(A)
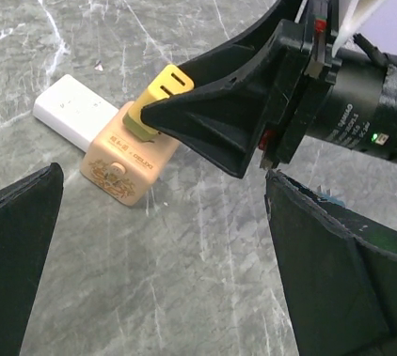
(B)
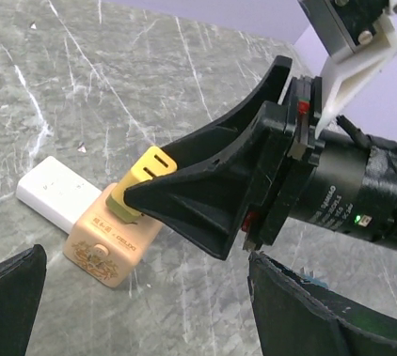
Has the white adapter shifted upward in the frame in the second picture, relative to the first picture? no
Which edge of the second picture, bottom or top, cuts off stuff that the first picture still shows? bottom
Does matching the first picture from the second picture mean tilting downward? yes
